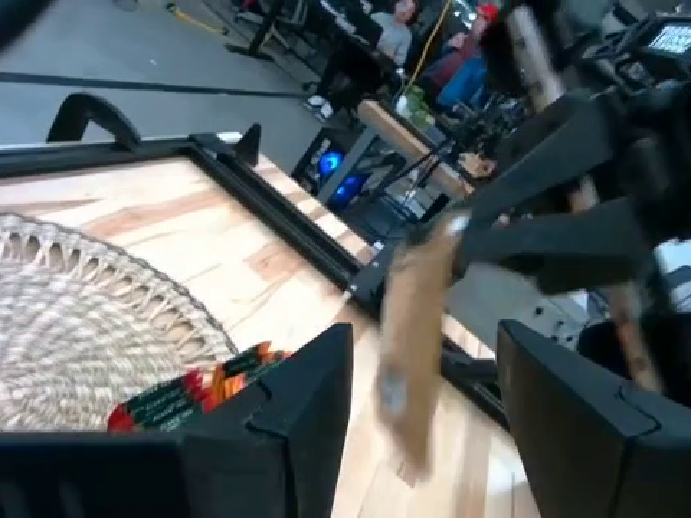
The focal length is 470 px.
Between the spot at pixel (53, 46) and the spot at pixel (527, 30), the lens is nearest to the spot at pixel (527, 30).
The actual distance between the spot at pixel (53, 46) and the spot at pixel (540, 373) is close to 2.9 meters.
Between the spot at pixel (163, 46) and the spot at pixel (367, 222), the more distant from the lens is the spot at pixel (163, 46).
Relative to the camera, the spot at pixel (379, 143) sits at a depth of 1.9 meters.
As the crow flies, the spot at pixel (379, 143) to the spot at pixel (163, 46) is 2.1 meters.
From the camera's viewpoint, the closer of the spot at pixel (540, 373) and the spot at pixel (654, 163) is the spot at pixel (540, 373).
